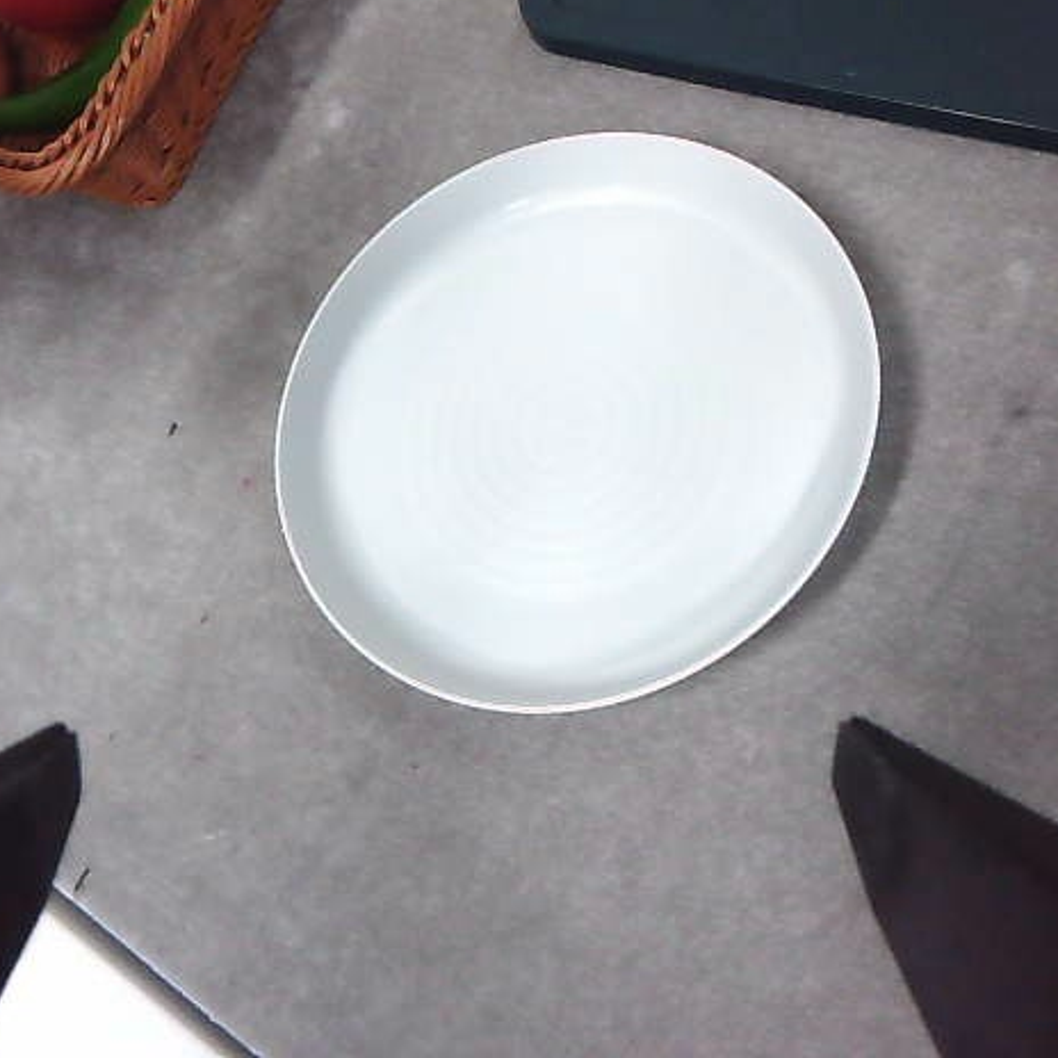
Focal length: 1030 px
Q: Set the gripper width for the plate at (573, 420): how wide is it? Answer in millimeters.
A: Around 186 mm across.
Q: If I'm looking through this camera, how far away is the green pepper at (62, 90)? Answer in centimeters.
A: It's 40.8 cm away.
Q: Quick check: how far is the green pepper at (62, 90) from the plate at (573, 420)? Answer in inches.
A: That's roughly 9.9 in.
